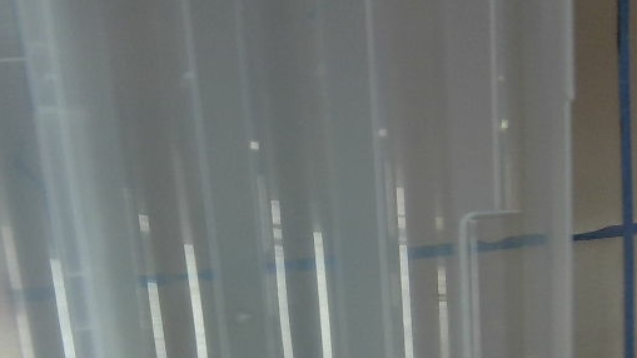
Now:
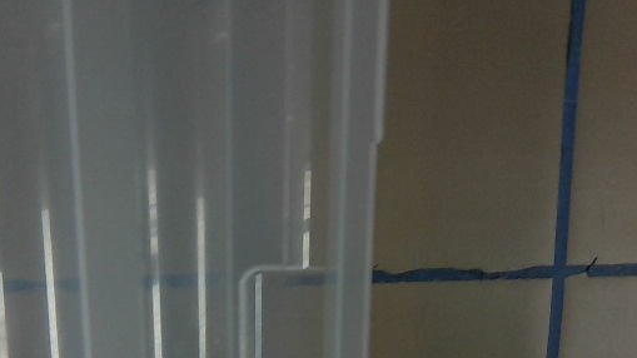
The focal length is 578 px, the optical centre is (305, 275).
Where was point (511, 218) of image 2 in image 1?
[584, 186]
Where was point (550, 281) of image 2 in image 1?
[621, 238]
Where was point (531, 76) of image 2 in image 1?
[591, 64]
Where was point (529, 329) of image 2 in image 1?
[608, 283]
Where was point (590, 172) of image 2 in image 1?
out of view
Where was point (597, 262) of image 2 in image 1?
out of view
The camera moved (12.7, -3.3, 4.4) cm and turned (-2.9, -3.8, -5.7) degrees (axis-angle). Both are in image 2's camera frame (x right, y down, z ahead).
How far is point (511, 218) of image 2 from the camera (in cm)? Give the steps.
In image 1: (584, 186)
Lens distortion: small
Corrected for the turn = (584, 186) rotated by (2.9, 3.8, 5.7) degrees = (645, 184)
Shift in x = 645 − 511 = 134 px
Pixels from centre = 645 − 305 = 340 px
Depth = (focal length × move right − pixels from centre × move ahead) ÷ shift = (578 × 12.7 − 340 × 4.4) ÷ 134 = (7340.6 − 1496) ÷ 134 = 5844.6 ÷ 134 = 43.6 cm
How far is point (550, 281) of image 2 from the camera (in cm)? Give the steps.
In image 1: (621, 238)
Lens distortion: small
Corrected for the turn = (621, 238) rotated by (2.9, 3.8, 5.7) degrees = (678, 241)
Shift in x = 678 − 550 = 128 px
Pixels from centre = 678 − 305 = 373 px
Depth = (focal length × move right − pixels from centre × move ahead) ÷ shift = (578 × 12.7 − 373 × 4.4) ÷ 128 = (7340.6 − 1641.2) ÷ 128 = 5699.4 ÷ 128 = 44.5 cm
